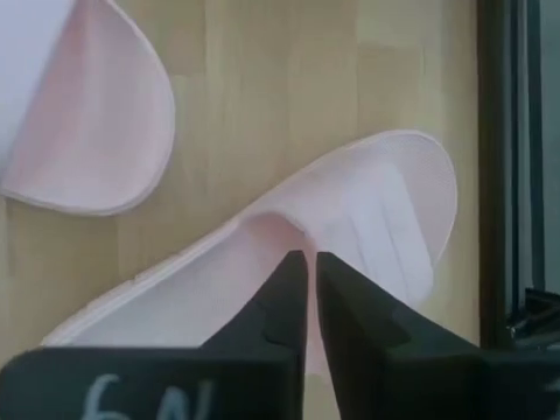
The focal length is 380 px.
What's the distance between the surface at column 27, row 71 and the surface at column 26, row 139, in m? 0.034 meters
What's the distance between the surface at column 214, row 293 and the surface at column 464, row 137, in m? 0.201 meters
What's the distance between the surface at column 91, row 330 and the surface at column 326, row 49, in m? 0.198 meters
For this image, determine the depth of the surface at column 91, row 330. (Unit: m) 0.172 meters
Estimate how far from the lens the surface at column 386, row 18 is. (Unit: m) 0.242 meters
